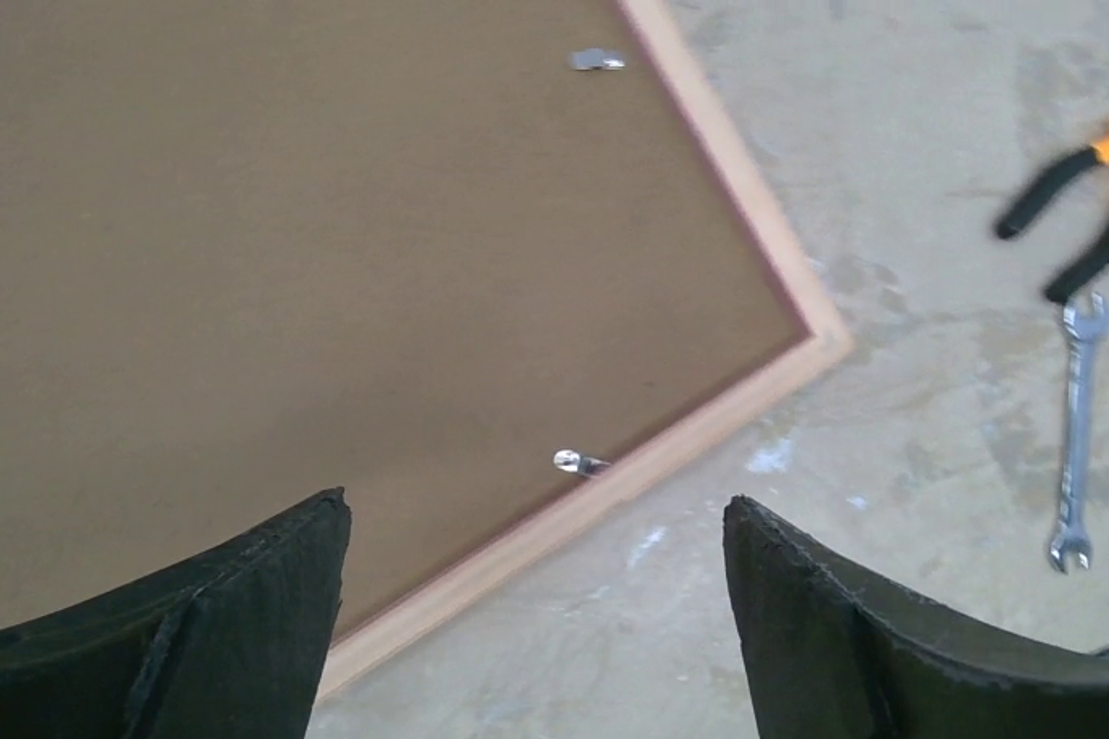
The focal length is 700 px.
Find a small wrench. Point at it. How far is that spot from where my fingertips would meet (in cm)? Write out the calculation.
Where the fingertips would meet: at (537, 508), depth ≈ 14.8 cm
Small wrench: at (1085, 327), depth ≈ 33.4 cm
Ahead = object depth − fingertip depth = 33.4 − 14.8 = 18.6 cm
Right of the fingertips ≈ 25.6 cm
Down from the fingertips ≈ -5.7 cm
Distance = √(ahead² + right² + down²) = √(18.6² + 25.6² + (-5.7)²) = 32.2 cm
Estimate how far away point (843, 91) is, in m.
0.315
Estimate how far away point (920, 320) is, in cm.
32.3
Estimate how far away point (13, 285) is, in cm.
25.1
